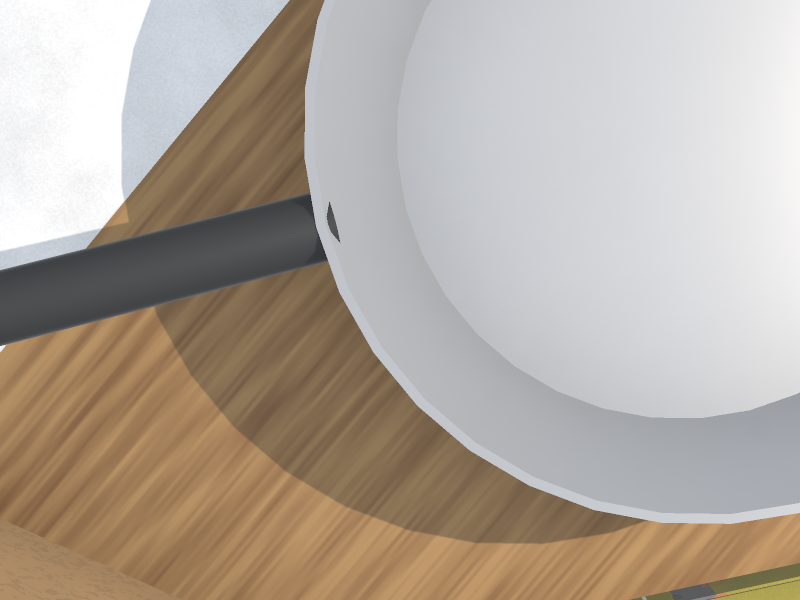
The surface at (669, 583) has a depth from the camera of 49 cm.
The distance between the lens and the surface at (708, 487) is 46 cm.
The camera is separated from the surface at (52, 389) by 50 cm.
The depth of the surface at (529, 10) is 48 cm.
